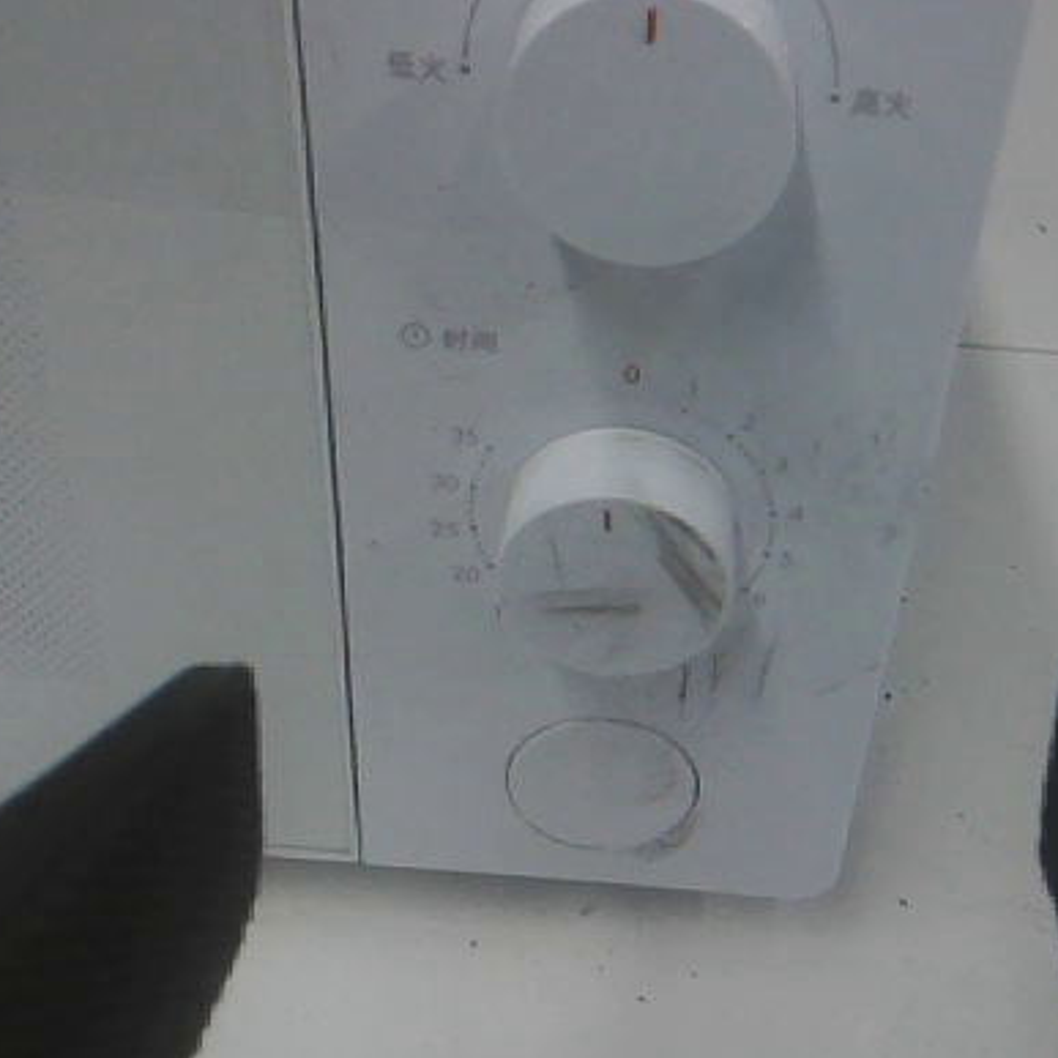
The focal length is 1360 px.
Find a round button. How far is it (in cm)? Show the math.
Pixel: (611, 785)
Opposite edges: (507, 784), (698, 784)
Size in pixels = 698 − 507 = 191 px
Real size ≈ 3.6 cm
Depth = focal length × real size / size in pixels = 1360 × 3.6 / 191 = 25.6 cm
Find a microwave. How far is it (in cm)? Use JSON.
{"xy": [378, 244], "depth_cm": 19.4}
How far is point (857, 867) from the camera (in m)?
0.299
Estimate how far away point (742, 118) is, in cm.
16.4
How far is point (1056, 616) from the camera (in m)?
0.374
